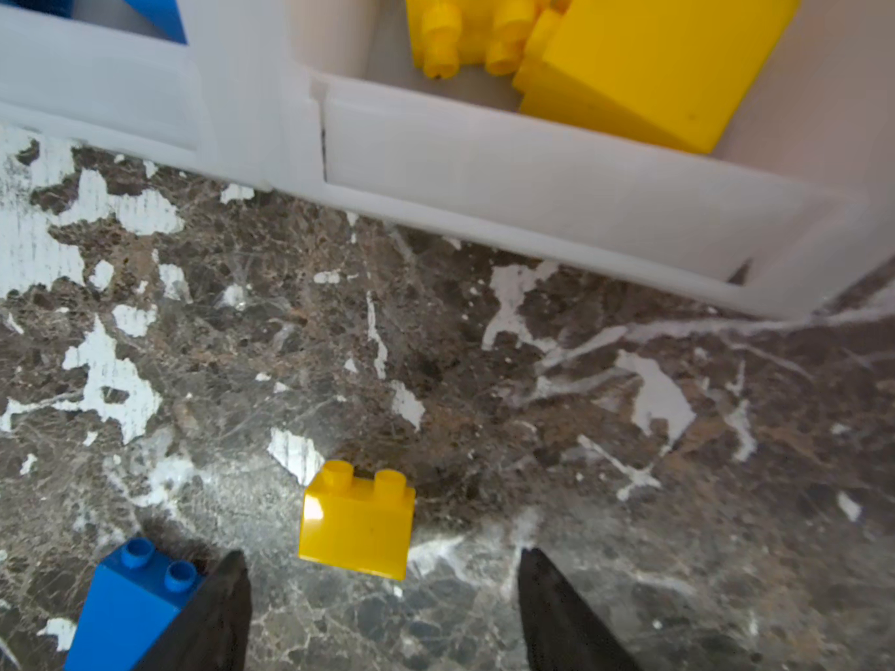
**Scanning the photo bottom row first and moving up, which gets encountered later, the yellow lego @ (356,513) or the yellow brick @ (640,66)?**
the yellow brick

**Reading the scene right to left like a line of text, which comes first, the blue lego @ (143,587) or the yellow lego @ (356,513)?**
the yellow lego

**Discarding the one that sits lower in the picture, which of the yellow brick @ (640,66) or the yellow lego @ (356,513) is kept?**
the yellow brick

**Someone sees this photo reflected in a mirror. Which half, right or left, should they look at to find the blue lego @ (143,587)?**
right

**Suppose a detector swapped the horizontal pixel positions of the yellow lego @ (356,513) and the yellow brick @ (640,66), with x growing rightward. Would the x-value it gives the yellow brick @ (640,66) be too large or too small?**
too small

